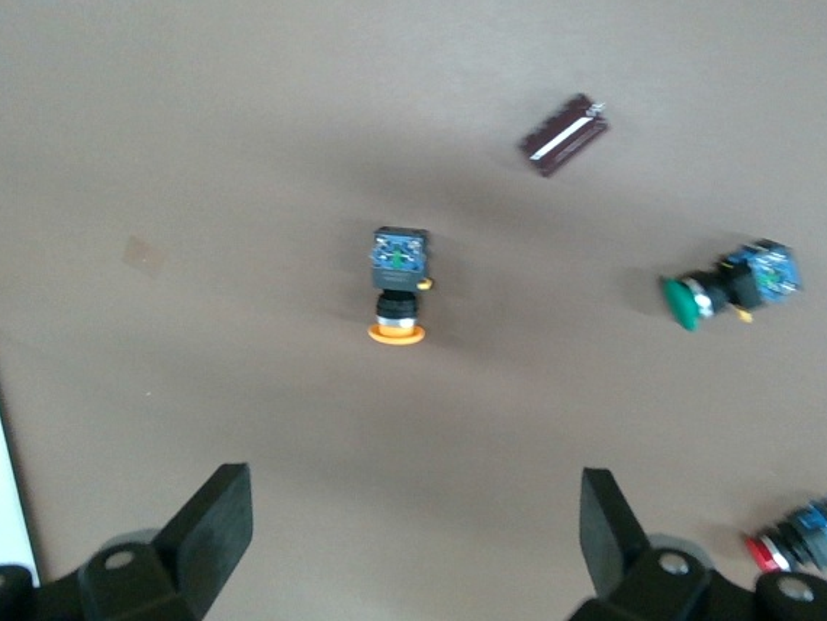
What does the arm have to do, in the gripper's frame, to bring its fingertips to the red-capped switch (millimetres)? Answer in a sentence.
My fingers reach the red-capped switch once I move 277mm to the right, 174mm down and 241mm forward.
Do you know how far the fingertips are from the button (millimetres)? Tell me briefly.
Right now, the button is 234mm from the gripper tips.
